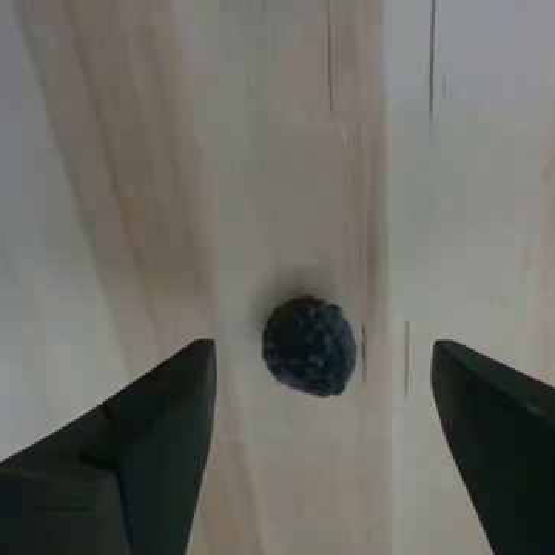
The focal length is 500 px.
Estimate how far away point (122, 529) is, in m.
0.06
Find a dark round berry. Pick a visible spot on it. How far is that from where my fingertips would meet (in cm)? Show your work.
Where the fingertips would meet: pixel (337, 360), depth ≈ 10.9 cm
Dark round berry: pixel (310, 346), depth ≈ 11.5 cm
Forward = object depth − fingertip depth = 11.5 − 10.9 = 0.6 cm
Right of the fingertips ≈ -0.6 cm
Down from the fingertips ≈ -0.2 cm
Straight-line distance = √(forward² + right² + down²) = √(0.6² + (-0.6)² + (-0.2)²) = 0.9 cm
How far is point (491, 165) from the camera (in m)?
0.12
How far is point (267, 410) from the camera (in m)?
0.14
